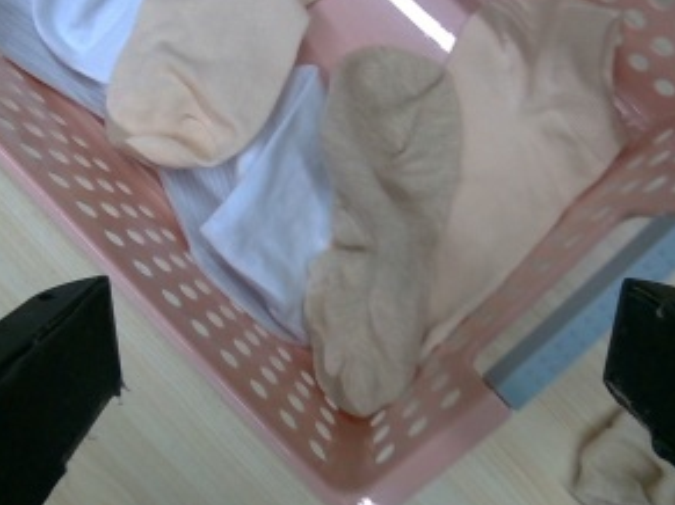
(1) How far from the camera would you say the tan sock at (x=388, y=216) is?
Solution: I'd say 20.5 cm.
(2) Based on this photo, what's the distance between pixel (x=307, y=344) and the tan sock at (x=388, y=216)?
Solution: Roughly 7.4 cm.
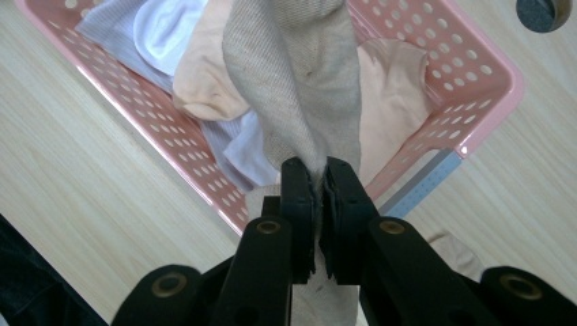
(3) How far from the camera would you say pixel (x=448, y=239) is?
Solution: I'd say 28.3 cm.
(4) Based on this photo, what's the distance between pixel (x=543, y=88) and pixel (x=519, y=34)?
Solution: Roughly 5.6 cm.
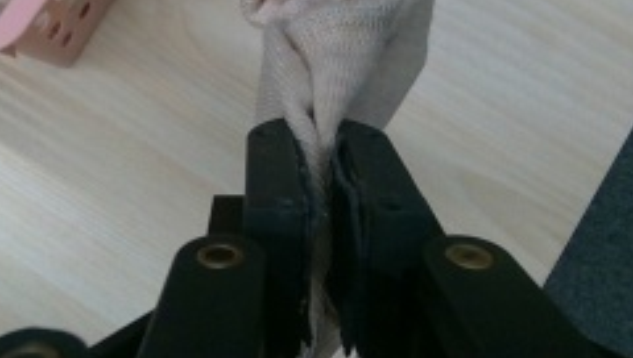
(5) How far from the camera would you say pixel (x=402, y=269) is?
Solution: I'd say 8.1 cm.
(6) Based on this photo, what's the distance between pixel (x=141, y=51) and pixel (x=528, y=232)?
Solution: Roughly 20.4 cm.
